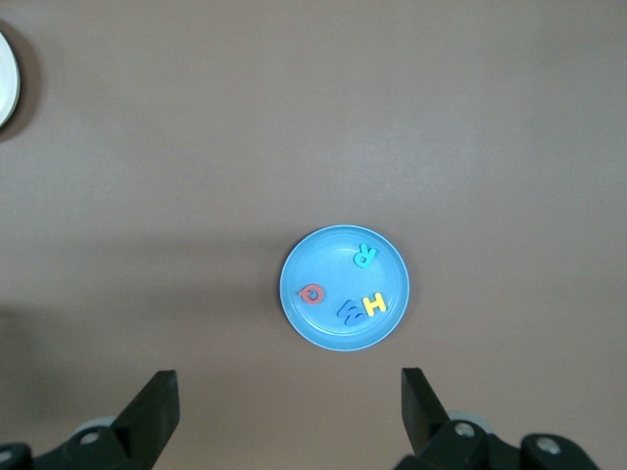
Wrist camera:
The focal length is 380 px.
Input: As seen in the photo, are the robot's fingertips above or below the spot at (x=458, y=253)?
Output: Below
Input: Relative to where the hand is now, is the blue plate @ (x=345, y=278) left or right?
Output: Right
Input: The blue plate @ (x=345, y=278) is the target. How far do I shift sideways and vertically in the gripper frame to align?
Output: Right 62 mm, down 56 mm
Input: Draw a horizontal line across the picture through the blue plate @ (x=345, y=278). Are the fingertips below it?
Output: Yes
